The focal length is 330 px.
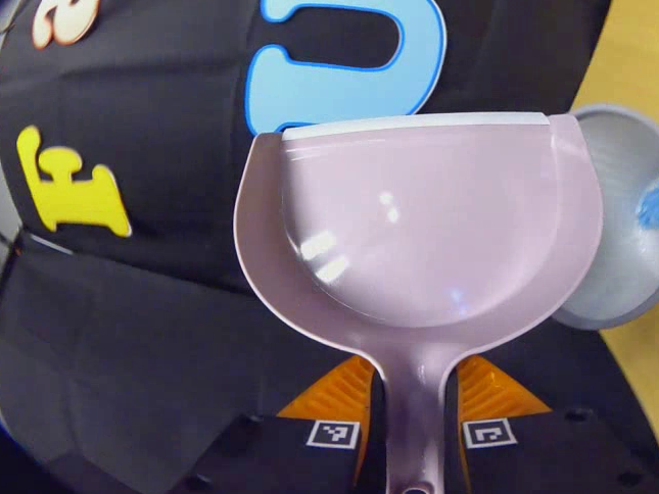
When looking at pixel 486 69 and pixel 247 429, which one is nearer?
pixel 247 429

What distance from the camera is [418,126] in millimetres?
140

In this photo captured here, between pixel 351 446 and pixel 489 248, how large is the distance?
4.42 inches

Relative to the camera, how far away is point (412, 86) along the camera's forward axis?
0.36 m

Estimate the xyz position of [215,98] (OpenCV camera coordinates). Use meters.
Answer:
(-0.162, -0.211, 0.371)

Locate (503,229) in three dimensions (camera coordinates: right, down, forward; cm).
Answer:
(7.9, -0.9, 13.3)

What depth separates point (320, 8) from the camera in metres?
0.28

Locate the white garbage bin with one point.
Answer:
[644,216]

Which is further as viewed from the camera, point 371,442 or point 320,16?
point 320,16

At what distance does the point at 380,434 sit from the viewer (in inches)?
3.27

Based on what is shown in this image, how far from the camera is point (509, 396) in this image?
0.09 m

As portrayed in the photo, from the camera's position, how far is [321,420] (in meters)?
0.09

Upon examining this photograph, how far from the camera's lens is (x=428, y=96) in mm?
368

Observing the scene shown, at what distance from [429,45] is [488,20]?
0.09 m

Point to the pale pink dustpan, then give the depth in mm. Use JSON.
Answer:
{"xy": [419, 220], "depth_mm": 145}

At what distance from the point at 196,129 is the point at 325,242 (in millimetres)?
356

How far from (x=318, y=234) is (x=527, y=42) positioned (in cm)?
41.2

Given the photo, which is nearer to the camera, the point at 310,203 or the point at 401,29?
the point at 310,203

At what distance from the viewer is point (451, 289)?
142 mm
